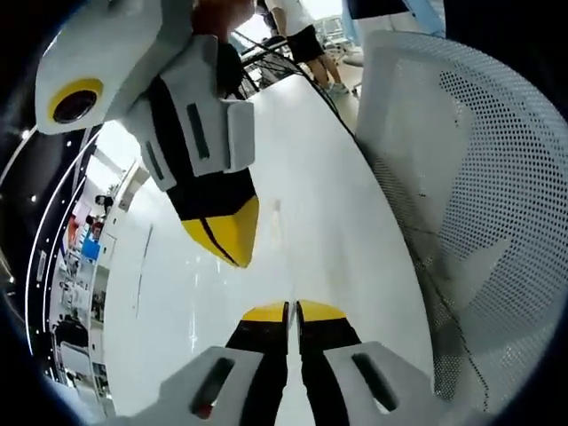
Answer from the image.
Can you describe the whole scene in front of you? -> A fisheye view looks over a white tabletop, with a light-coloured perforated container on the right and another gripper reaching in from the upper left. People are standing in the background at the top, and a cluttered room with bright lights is visible on the left.
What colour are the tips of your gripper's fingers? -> Yellow and black
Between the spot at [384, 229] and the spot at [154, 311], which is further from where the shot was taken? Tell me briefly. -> The spot at [154, 311], by depth.
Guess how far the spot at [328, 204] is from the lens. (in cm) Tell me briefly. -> Estimated at 21.9 centimetres.
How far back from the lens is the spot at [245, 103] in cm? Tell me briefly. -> Depth: 6.7 centimetres.
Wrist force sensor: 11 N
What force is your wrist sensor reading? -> My wrist force sensor reads 11 N.
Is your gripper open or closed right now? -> Closed
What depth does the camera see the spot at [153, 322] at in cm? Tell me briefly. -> 26.8 centimetres.
